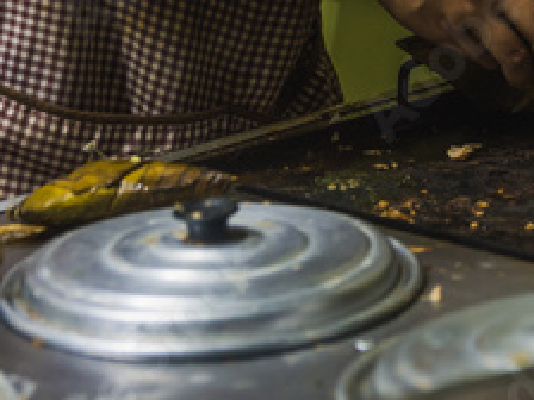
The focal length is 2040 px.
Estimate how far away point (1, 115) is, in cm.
158.1
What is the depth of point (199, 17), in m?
1.63
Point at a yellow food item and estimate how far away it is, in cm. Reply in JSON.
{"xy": [118, 191], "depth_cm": 134.4}
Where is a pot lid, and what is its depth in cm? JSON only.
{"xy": [208, 284], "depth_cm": 114.9}
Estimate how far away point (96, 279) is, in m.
1.16
